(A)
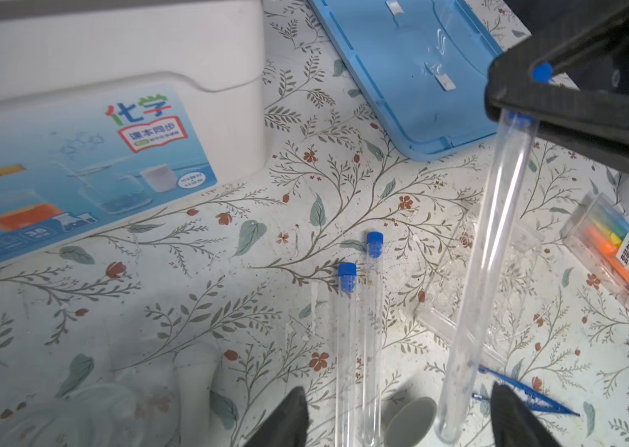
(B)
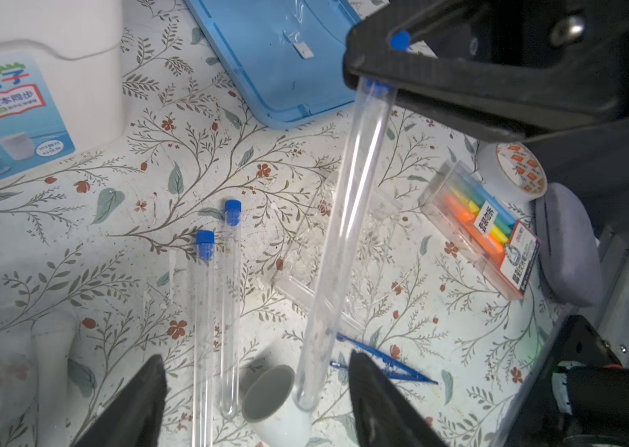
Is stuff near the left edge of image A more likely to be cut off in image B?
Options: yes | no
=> yes
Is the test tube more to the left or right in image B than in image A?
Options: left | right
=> left
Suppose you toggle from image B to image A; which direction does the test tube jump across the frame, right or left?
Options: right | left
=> right
